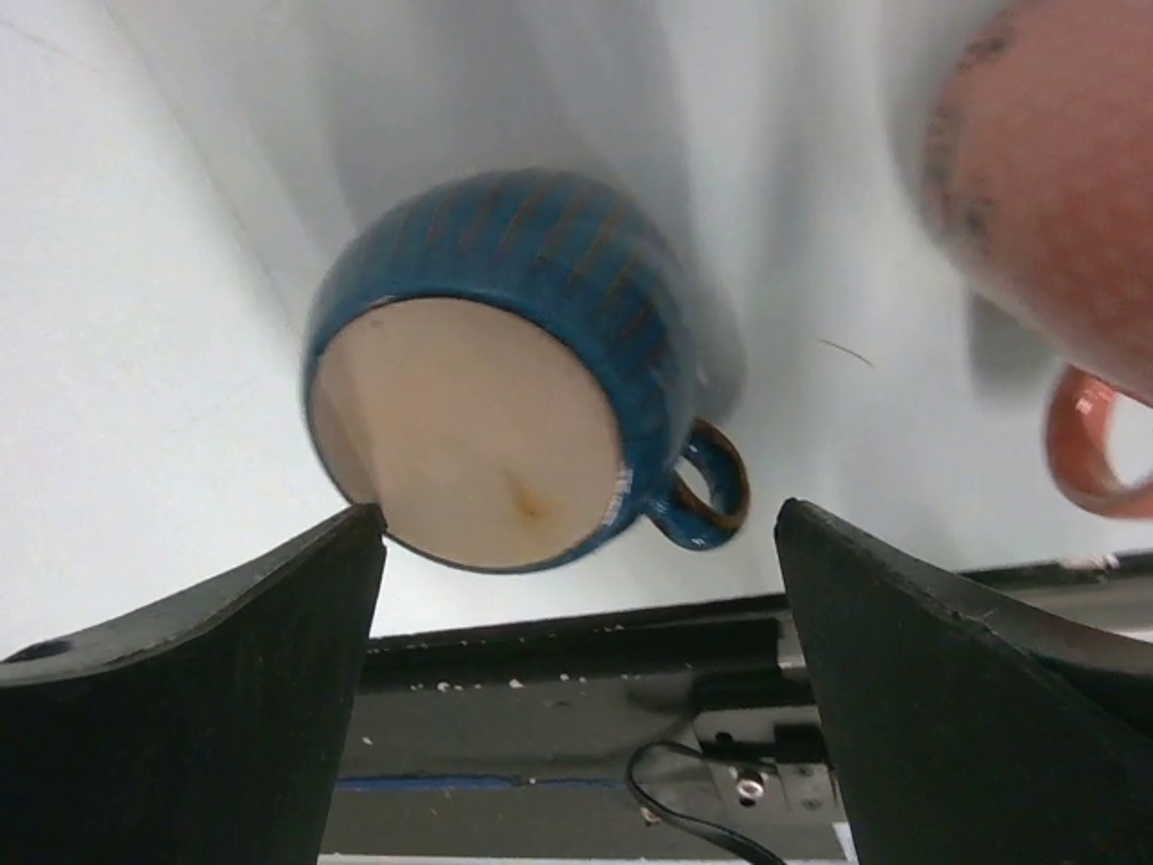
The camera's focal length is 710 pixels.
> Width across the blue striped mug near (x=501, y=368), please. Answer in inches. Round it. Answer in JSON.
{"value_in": 3}
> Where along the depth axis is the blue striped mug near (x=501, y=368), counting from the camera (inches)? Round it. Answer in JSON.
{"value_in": 5}
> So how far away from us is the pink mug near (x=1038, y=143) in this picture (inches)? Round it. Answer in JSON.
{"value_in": 4}
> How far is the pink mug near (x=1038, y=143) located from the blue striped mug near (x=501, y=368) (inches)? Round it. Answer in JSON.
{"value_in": 4}
